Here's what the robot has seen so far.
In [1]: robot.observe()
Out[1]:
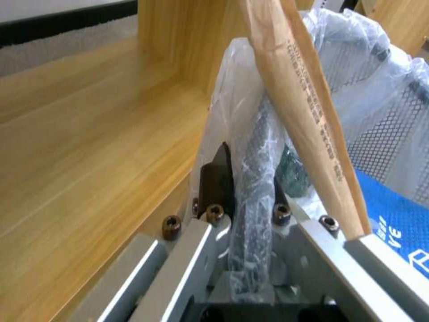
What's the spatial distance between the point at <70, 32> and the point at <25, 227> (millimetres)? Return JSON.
{"answer_mm": 627}
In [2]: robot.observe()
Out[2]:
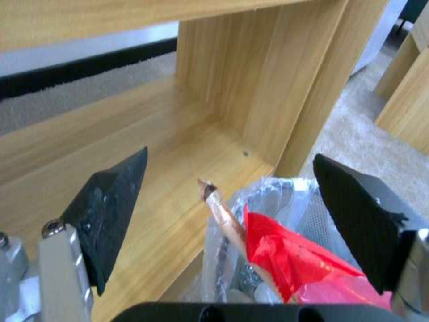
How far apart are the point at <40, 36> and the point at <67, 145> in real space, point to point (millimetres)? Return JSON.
{"answer_mm": 440}
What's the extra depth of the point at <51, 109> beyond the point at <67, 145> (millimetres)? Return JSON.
{"answer_mm": 165}
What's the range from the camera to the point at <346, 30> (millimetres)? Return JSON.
{"answer_mm": 444}
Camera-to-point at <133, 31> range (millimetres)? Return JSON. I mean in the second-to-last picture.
{"answer_mm": 859}
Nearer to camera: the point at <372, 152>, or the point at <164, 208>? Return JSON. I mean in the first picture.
{"answer": "point at <372, 152>"}
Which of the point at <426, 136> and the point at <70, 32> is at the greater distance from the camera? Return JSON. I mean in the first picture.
{"answer": "point at <70, 32>"}
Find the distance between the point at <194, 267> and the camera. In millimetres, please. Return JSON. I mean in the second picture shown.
{"answer_mm": 396}
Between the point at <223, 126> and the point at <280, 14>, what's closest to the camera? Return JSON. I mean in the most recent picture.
{"answer": "point at <280, 14>"}
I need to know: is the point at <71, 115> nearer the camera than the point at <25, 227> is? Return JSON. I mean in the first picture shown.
{"answer": false}
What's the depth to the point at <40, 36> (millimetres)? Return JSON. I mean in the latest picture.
{"answer_mm": 84}
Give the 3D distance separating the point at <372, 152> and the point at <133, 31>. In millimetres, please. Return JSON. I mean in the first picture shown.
{"answer_mm": 895}
